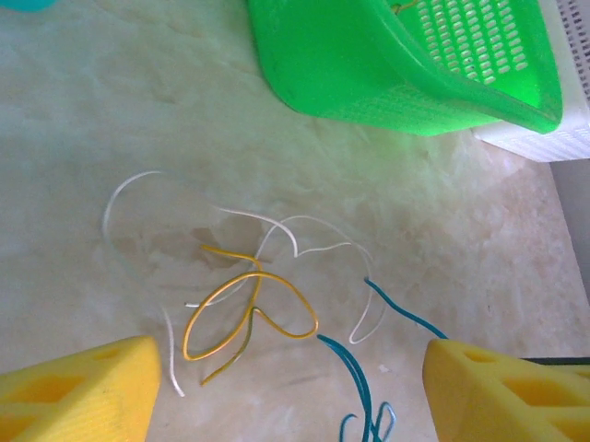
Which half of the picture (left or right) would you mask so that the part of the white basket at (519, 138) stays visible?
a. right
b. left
b
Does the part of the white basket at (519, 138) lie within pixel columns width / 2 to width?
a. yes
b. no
a
